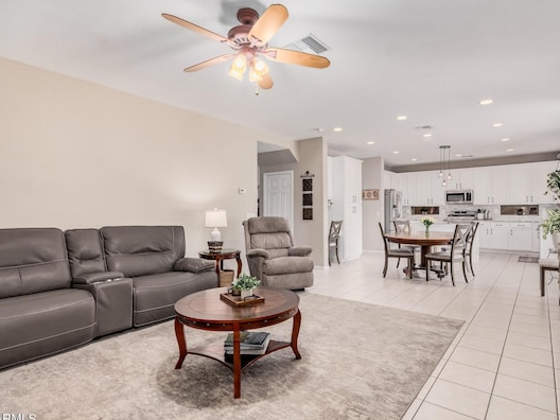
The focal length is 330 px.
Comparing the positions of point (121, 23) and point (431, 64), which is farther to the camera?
point (431, 64)

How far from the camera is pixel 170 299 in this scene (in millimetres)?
3597

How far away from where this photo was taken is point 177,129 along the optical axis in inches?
189

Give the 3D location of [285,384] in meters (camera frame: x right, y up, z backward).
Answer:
(0.04, -1.18, -2.24)

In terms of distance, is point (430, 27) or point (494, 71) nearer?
point (430, 27)

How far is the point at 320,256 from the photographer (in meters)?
6.70

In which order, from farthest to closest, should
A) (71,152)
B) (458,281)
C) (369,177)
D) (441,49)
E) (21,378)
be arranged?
(369,177)
(458,281)
(71,152)
(441,49)
(21,378)

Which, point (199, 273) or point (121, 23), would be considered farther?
point (199, 273)

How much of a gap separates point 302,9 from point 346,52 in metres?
0.77

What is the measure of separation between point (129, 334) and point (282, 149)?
15.1 ft

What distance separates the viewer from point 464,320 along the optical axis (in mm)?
3429

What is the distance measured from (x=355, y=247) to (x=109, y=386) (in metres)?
6.52

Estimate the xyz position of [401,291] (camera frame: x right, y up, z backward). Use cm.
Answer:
(178, -119, -475)

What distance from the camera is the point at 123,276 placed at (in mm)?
3453

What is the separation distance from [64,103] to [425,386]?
434 centimetres

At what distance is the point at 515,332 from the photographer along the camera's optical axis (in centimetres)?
306

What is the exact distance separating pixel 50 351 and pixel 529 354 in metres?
3.85

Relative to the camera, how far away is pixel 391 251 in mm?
5802

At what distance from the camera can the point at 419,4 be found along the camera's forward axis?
90.3 inches

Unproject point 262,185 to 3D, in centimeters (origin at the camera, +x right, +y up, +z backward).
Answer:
(-40, 59, -792)

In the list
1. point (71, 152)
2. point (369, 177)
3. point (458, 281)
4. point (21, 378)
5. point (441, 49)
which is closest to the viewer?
point (21, 378)

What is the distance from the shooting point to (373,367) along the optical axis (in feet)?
8.04

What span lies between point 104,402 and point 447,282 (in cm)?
493
